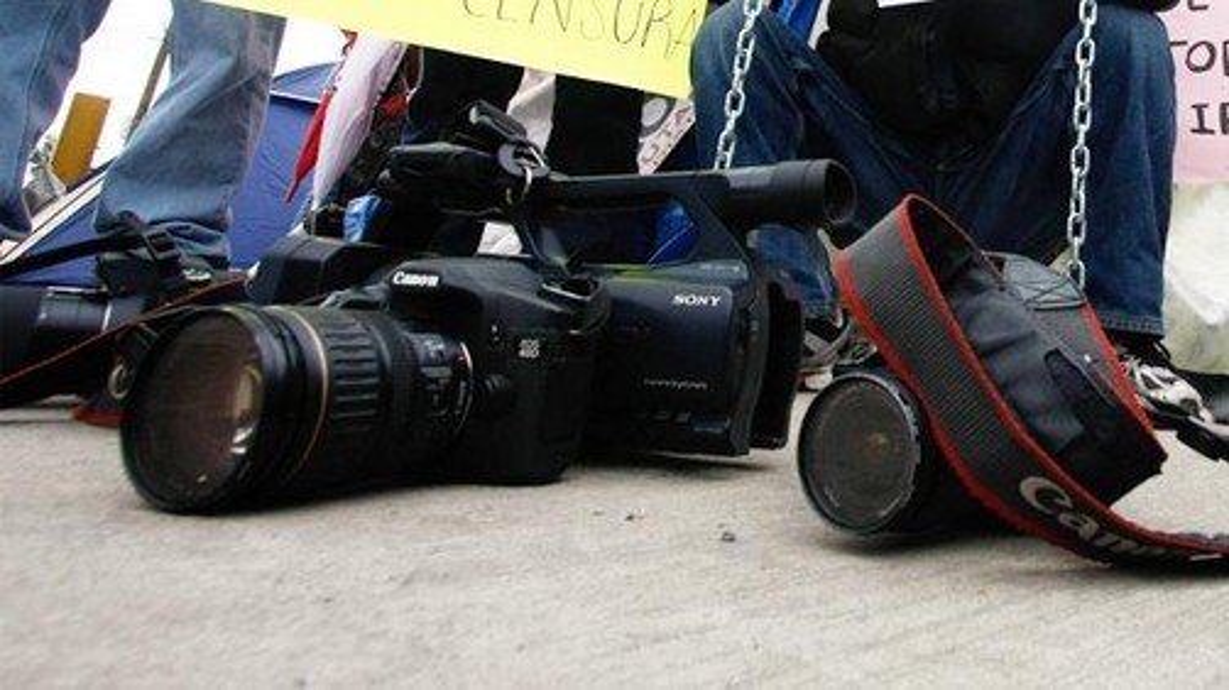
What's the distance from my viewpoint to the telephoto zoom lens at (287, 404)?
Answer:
I'd say 59.6 centimetres.
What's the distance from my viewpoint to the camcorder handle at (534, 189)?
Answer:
I'd say 75.0 centimetres.
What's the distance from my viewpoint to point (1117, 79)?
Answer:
I'd say 82.8 centimetres.
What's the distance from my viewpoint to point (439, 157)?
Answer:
I'd say 73.7 centimetres.
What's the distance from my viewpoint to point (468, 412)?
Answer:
I'd say 68.3 centimetres.
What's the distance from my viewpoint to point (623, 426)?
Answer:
I'd say 75.1 centimetres.
